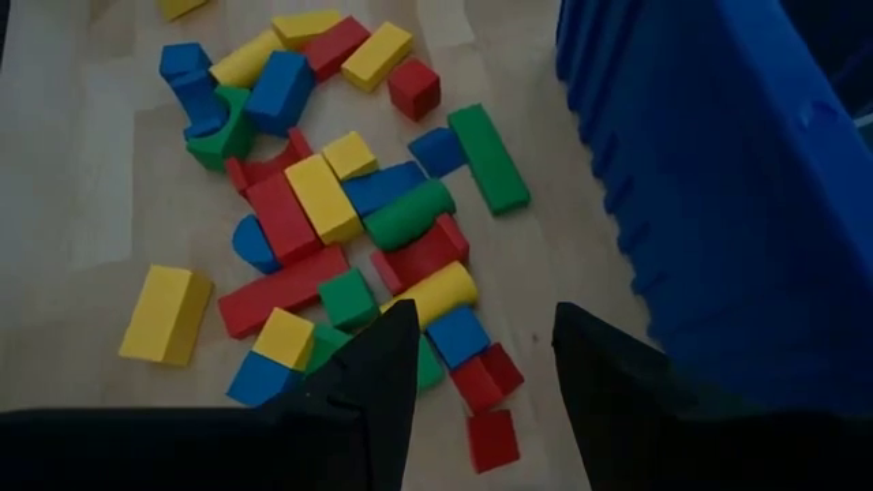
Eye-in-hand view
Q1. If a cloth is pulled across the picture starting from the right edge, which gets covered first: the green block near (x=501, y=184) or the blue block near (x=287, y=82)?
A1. the green block

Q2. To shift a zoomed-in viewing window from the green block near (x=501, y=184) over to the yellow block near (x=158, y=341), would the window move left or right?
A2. left

